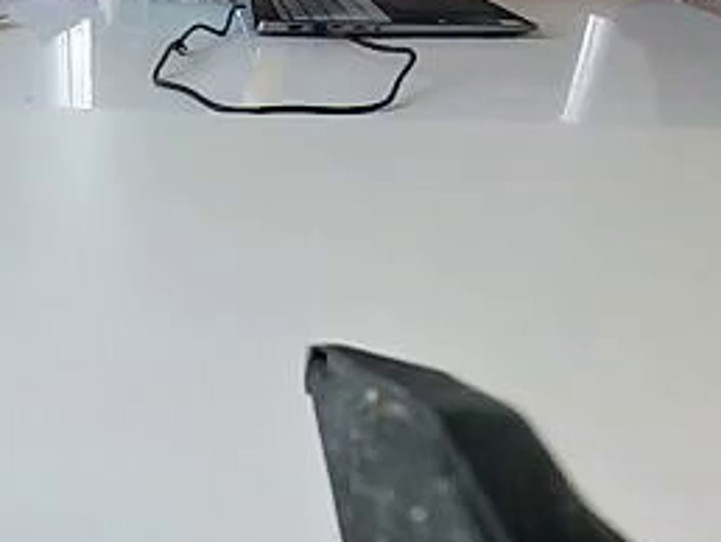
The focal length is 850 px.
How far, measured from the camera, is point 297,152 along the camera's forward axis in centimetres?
43.6

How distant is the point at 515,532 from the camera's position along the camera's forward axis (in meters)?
0.07

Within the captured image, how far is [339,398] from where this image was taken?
96 millimetres

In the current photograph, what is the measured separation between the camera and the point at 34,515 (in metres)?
0.19

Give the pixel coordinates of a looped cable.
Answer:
[278,74]

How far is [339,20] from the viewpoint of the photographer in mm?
732

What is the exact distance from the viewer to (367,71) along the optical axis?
612 mm

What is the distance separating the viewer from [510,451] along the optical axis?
73 mm

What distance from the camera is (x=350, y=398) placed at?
0.302ft
